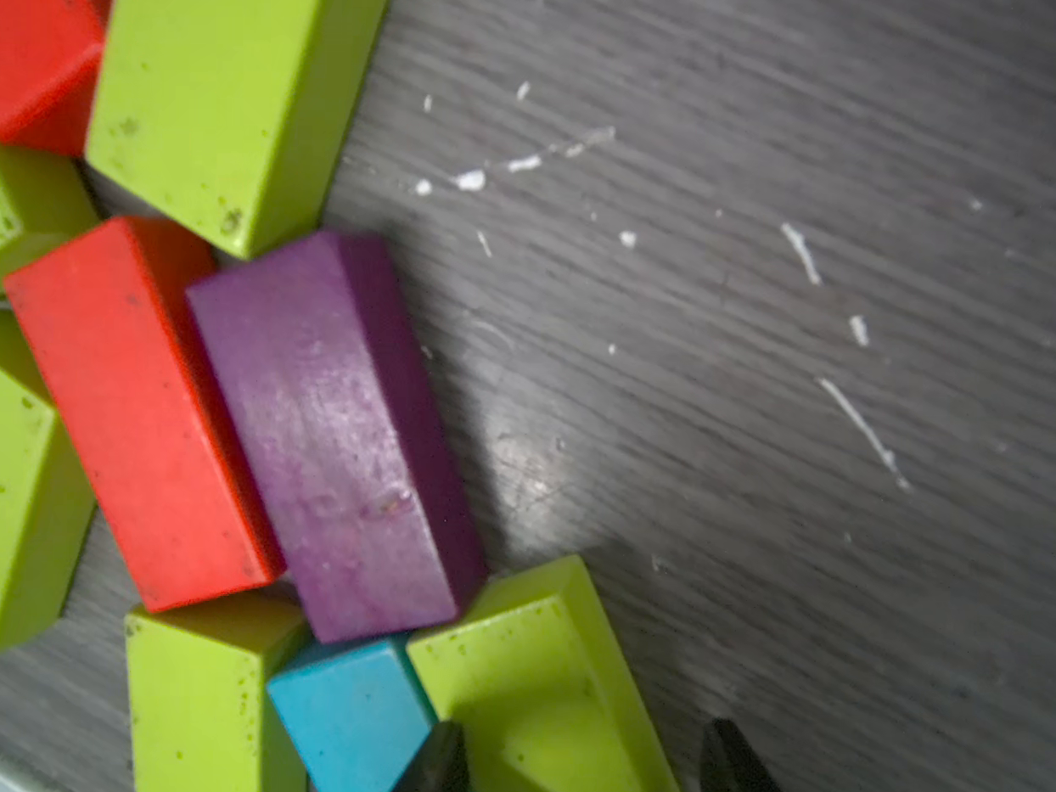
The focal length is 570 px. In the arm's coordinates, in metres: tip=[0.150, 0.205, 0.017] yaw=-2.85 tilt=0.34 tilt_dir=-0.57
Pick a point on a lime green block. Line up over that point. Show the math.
Lime green block: pixel (560, 701)
Spot straight below the gripper: (597, 747)
Error right in the image ≈ -0.005 m
Error up in the image ≈ 0.010 m
Image right, in the arm's axes = (cos(yaw), sin(yaw)) = (cos(-2.85), sin(-2.85)) = (-0.958, -0.287)
Image up, in the arm's axes = (-sin(yaw), cos(yaw)) = (0.287, -0.958)
Move = error right × image right + error up × image up = -0.005 × (-0.958, -0.287) + 0.010 × (0.287, -0.958) = (0.008, -0.008) m
New position = tip + move = (0.150, 0.205) + (0.008, -0.008) = (0.158, 0.197) m
Length of the move = √(0.008² + (-0.008)²) = 0.011 m
Lined up before moving (within 0.02 m)? 0.011 < 0.02, so yes
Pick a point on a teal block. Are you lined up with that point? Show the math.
Teal block: pixel (346, 701)
Spot straight below the gripper: (597, 747)
Error right in the image ≈ -0.044 m
Error up in the image ≈ 0.003 m
Image right, in the arm's axes = (cos(yaw), sin(yaw)) = (cos(-2.85), sin(-2.85)) = (-0.958, -0.287)
Image up, in the arm's axes = (-sin(yaw), cos(yaw)) = (0.287, -0.958)
Move = error right × image right + error up × image up = -0.044 × (-0.958, -0.287) + 0.003 × (0.287, -0.958) = (0.043, 0.010) m
New position = tip + move = (0.150, 0.205) + (0.043, 0.010) = (0.193, 0.215) m
Length of the move = √(0.043² + 0.010²) = 0.044 m
Lined up (within 0.02 m)? 0.044 ≥ 0.02, so no
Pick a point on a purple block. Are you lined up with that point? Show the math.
Purple block: pixel (339, 436)
Spot straight below the gripper: (597, 747)
Error right in the image ≈ -0.040 m
Error up in the image ≈ 0.048 m
Image right, in the arm's axes = (cos(yaw), sin(yaw)) = (cos(-2.85), sin(-2.85)) = (-0.958, -0.287)
Image up, in the arm's axes = (-sin(yaw), cos(yaw)) = (0.287, -0.958)
Move = error right × image right + error up × image up = -0.040 × (-0.958, -0.287) + 0.048 × (0.287, -0.958) = (0.052, -0.035) m
New position = tip + move = (0.150, 0.205) + (0.052, -0.035) = (0.202, 0.170) m
Length of the move = √(0.052² + (-0.035)²) = 0.063 m
Lined up (within 0.02 m)? 0.063 ≥ 0.02, so no
